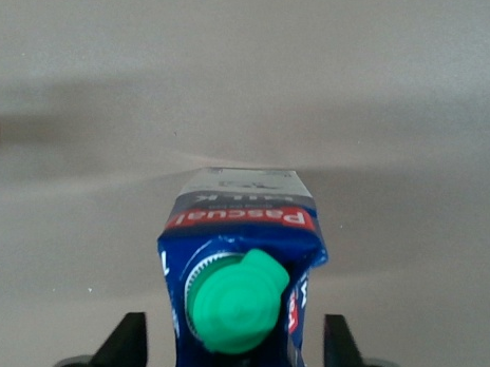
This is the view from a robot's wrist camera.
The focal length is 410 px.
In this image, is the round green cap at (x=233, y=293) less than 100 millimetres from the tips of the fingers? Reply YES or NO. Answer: YES.
